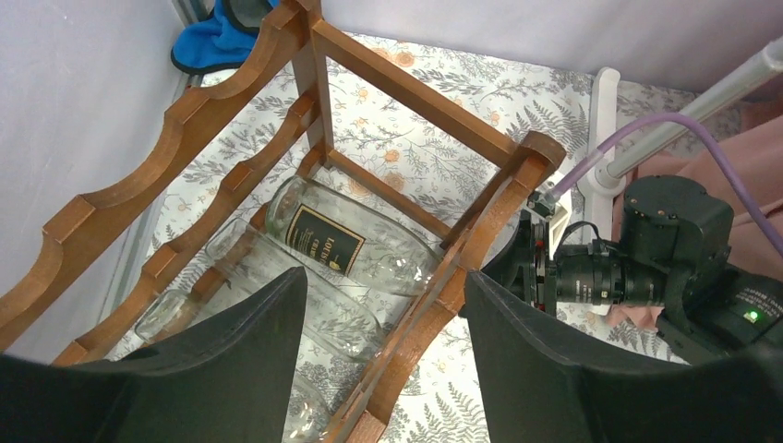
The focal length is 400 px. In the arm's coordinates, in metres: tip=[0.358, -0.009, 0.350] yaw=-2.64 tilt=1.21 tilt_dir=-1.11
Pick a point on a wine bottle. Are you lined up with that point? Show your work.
Wine bottle: pixel (338, 233)
Where the gripper would land if it went straight down: (363, 334)
Gap right in the image ≈ -0.032 m
Gap up in the image ≈ 0.101 m
Image right, in the arm's axes = (cos(yaw), sin(yaw)) = (cos(-2.64), sin(-2.64)) = (-0.877, -0.481)
Image up, in the arm's axes = (-sin(yaw), cos(yaw)) = (0.481, -0.877)
Move = gap right × image right + gap up × image up = -0.032 × (-0.877, -0.481) + 0.101 × (0.481, -0.877) = (0.077, -0.073) m
New position = tip + move = (0.358, -0.009) + (0.077, -0.073) = (0.435, -0.082) m
Distance to move = √(0.077² + (-0.073)²) = 0.106 m
Lined up (within 0.02 m)? 0.106 ≥ 0.02, so no
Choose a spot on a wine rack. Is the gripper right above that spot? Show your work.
Wine rack: pixel (300, 39)
Where the gripper would land if it went straight down: (363, 334)
Gap right in the image ≈ -0.060 m
Gap up in the image ≈ 0.201 m
Image right, in the arm's axes = (cos(yaw), sin(yaw)) = (cos(-2.64), sin(-2.64)) = (-0.877, -0.481)
Image up, in the arm's axes = (-sin(yaw), cos(yaw)) = (0.481, -0.877)
Move = gap right × image right + gap up × image up = -0.060 × (-0.877, -0.481) + 0.201 × (0.481, -0.877) = (0.149, -0.147) m
New position = tip + move = (0.358, -0.009) + (0.149, -0.147) = (0.507, -0.156) m
Distance to move = √(0.149² + (-0.147)²) = 0.209 m
Lined up (within 0.02 m)? 0.209 ≥ 0.02, so no
